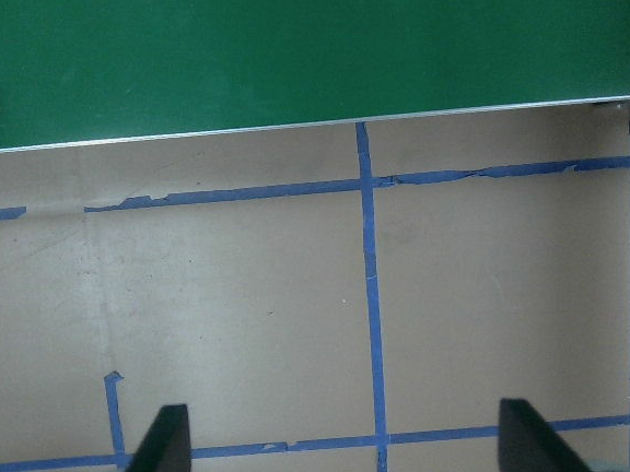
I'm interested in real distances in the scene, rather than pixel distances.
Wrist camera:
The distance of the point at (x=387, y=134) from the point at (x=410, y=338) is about 0.184m.
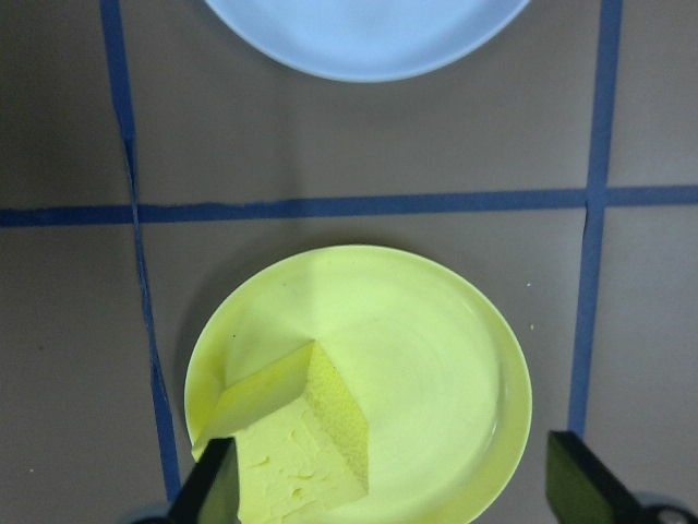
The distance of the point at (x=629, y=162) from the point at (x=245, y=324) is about 0.231m.
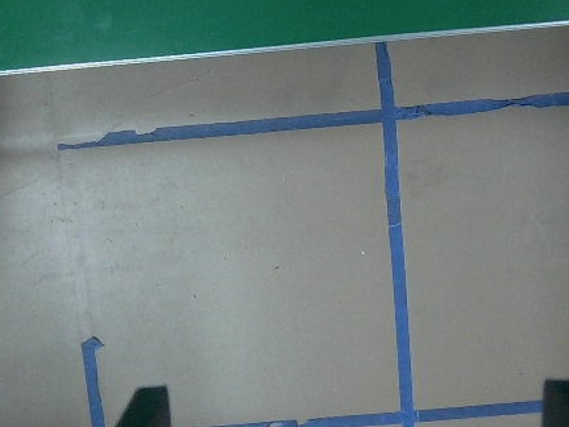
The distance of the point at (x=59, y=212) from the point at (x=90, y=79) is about 0.104m.
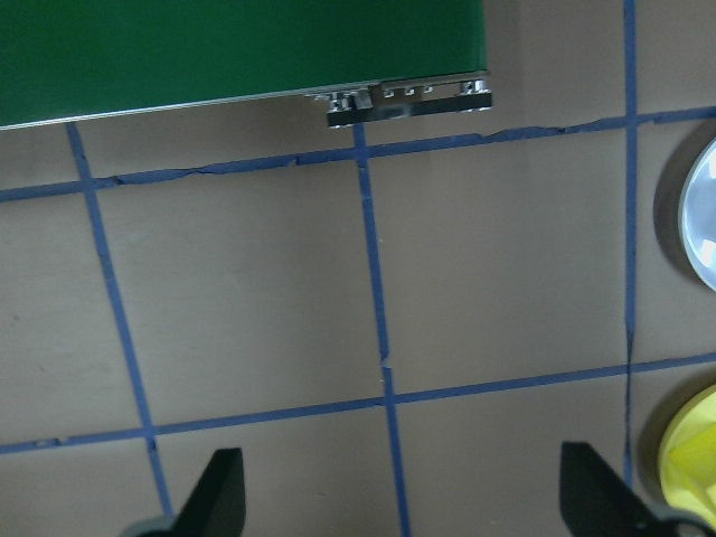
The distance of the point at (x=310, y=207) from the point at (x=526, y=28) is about 0.235m.
